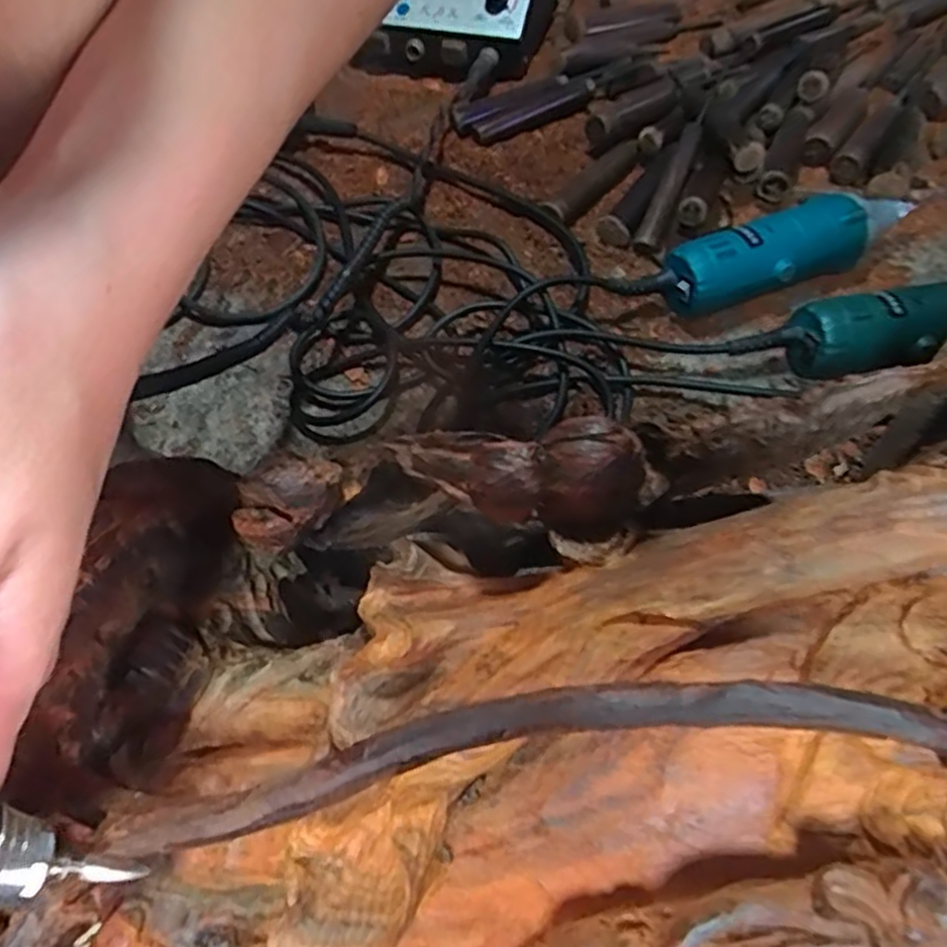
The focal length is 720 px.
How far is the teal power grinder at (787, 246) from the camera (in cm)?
52.4
